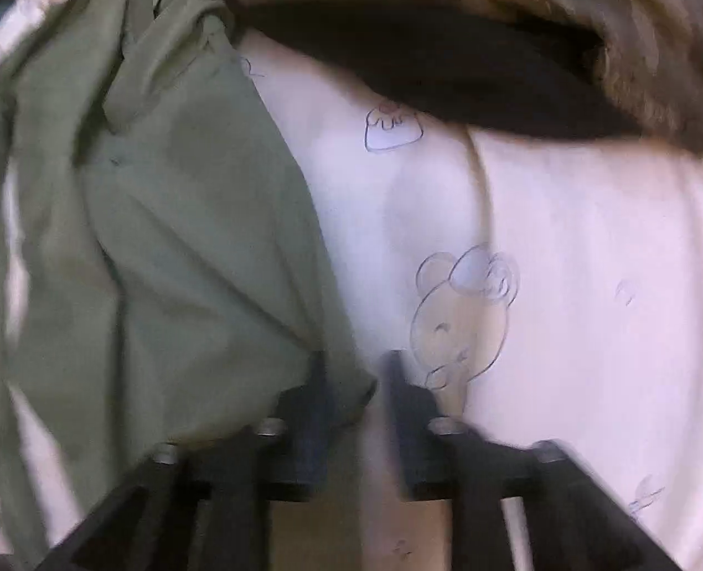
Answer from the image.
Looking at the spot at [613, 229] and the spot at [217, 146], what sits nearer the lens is the spot at [613, 229].
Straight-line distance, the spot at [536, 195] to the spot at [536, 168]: 12 millimetres.
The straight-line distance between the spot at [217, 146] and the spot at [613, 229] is 178 millimetres.
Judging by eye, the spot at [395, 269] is 130 millimetres from the camera.
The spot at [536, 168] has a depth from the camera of 120 millimetres.
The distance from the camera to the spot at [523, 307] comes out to 115 millimetres.
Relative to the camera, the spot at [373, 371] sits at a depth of 122 millimetres.
